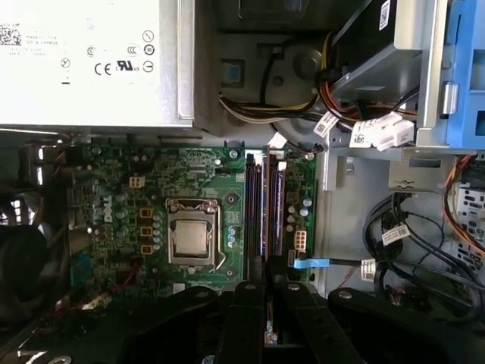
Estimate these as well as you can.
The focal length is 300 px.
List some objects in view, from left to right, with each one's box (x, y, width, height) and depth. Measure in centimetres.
black fan: [0, 194, 68, 134], 20.8 cm
green motherboard: [70, 145, 246, 156], 29.2 cm
square metal CPU: [165, 199, 56, 67], 29.1 cm
black cable bundle: [221, 96, 100, 26], 27.7 cm
black optical drive: [333, 0, 65, 72], 16.1 cm
black cable bundle: [362, 193, 123, 132], 25.2 cm
white cable connector: [368, 118, 47, 33], 16.5 cm
blue SATA connector: [442, 0, 43, 149], 12.8 cm

